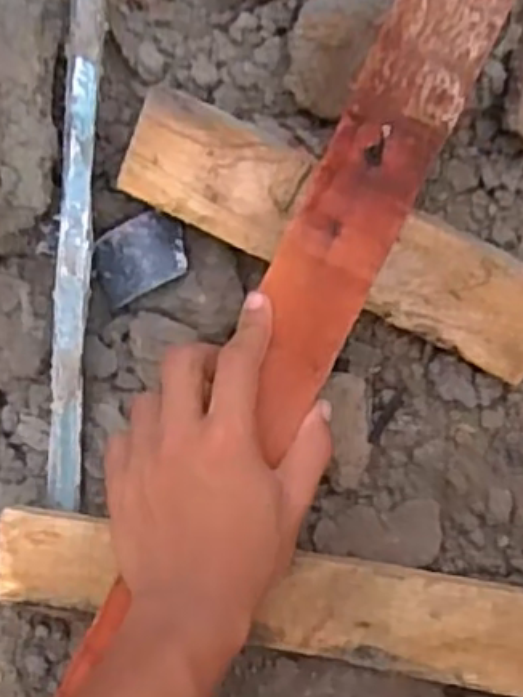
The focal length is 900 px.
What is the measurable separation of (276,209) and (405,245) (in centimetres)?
7.2

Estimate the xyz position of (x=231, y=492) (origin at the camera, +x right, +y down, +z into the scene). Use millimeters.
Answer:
(-14, 66, 410)

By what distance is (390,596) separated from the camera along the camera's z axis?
47.9 cm

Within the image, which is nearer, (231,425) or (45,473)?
(231,425)

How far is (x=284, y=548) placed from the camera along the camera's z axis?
425 mm

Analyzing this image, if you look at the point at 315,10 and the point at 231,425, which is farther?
the point at 315,10

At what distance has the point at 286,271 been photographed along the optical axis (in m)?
0.467

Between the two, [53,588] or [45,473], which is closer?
[53,588]

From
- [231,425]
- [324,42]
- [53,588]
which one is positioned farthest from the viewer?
[324,42]

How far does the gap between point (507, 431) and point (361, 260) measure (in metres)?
0.153

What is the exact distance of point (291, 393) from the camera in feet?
1.500

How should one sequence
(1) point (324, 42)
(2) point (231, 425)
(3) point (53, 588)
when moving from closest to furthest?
(2) point (231, 425) < (3) point (53, 588) < (1) point (324, 42)

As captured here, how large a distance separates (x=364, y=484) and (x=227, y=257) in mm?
158

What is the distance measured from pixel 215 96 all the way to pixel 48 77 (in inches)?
3.79

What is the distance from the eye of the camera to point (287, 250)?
0.469 metres

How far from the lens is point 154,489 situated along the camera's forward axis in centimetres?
42.5

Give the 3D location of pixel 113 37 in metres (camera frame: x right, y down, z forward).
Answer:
(-0.087, -0.174, 0.557)

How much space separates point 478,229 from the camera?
1.806ft

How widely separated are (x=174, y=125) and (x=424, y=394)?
20.6 cm

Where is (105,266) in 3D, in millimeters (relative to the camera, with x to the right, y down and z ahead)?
(-93, -46, 544)

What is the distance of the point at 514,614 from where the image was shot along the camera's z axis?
0.477m

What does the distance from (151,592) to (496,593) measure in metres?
0.192

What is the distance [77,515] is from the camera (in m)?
0.509
